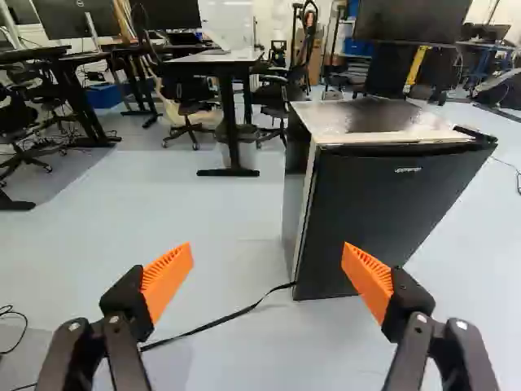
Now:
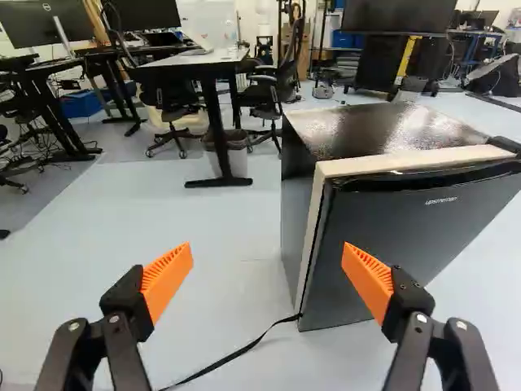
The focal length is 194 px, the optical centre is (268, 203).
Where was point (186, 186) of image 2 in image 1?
[198, 174]
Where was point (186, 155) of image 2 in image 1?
[198, 147]
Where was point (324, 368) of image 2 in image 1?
[314, 332]
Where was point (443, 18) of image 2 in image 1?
[452, 30]
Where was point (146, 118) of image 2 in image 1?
[162, 112]
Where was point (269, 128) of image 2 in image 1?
[277, 126]
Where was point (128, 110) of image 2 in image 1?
[146, 104]
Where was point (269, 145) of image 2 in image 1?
[276, 142]
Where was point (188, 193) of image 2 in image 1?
[199, 181]
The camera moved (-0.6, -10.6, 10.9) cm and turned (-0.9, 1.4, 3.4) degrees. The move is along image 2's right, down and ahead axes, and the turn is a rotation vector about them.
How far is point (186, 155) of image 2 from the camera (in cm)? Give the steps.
Same point in image 1: (198, 147)
Lens distortion: small
Without the rotation = (198, 147) rotated by (0.9, -1.4, -3.4) degrees = (189, 148)
Parallax in y = 148 - 155 = -7 px, too small to triangulate
Depth by eye ~ 207.0 cm
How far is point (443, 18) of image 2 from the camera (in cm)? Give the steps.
Same point in image 1: (452, 30)
Lens distortion: too large to triangulate
Depth by eye ~ 278.0 cm
